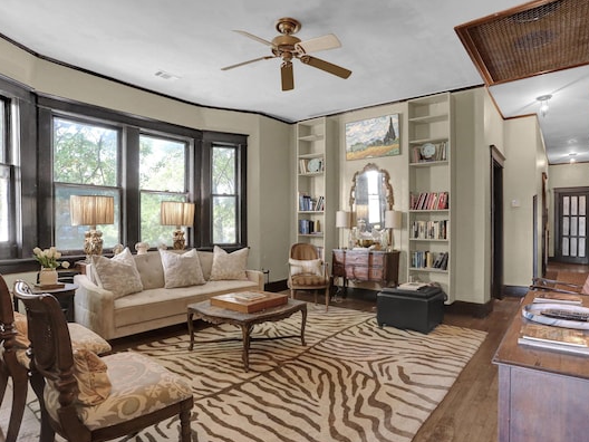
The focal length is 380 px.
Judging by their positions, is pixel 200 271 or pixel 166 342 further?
pixel 200 271

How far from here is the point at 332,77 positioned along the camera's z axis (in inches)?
184

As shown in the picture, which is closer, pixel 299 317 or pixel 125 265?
pixel 125 265

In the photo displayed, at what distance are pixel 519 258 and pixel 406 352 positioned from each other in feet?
11.8

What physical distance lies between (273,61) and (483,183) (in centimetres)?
301

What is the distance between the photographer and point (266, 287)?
6.26 meters

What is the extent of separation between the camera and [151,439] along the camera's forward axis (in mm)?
2131

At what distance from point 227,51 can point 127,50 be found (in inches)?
40.9

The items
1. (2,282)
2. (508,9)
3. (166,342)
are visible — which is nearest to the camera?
(2,282)

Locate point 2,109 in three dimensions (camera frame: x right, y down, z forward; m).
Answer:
(-3.02, -1.15, 4.07)

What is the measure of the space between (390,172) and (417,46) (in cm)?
206

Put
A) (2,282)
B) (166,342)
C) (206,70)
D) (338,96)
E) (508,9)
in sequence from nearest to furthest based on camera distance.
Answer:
(2,282), (508,9), (166,342), (206,70), (338,96)

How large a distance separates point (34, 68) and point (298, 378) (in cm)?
422

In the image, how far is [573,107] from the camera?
5.38 m

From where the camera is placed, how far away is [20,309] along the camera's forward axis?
4030 millimetres

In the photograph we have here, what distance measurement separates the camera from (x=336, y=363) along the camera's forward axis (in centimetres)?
320

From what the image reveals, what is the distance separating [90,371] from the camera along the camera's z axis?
5.20 ft

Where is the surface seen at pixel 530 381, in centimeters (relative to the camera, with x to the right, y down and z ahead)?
(84, 57, 130)

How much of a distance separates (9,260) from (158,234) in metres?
1.86

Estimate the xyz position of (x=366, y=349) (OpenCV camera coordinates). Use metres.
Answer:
(0.68, 1.22, 3.52)

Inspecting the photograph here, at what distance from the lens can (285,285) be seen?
6.57 m

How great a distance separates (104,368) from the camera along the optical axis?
1622 mm

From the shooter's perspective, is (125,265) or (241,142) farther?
(241,142)
